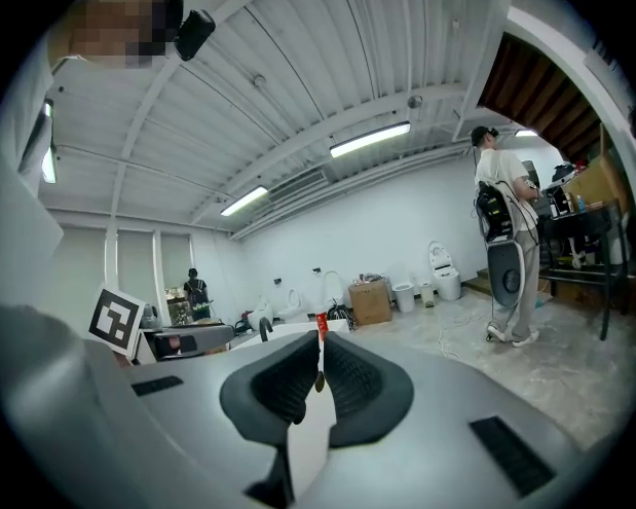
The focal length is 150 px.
**Estimate how far from the lens the surface at (183,285) is. Answer in feet.**
I'd say 11.6 feet.

**Is the distance from the camera to the surface at (336,145) smaller than the distance from the camera to the surface at (264,295)?**
yes

**Can you see whether the surface at (384,232) or the surface at (209,149) is farther from the camera?**
The surface at (384,232) is the farther one.

**Does the surface at (421,308) appear closer to the camera than the surface at (182,261) in this picture?**
yes

**I'm wondering how far the surface at (421,308) is from the surface at (336,145). Answer in feet.**
Roughly 11.2 feet.

**How far are the surface at (384,232) and the surface at (264,295) from each other? Answer in feet.**
roughly 13.7 feet

**How much is the distance from the surface at (209,149) to the surface at (182,261)? Answer in feet.**
Around 11.1 feet.

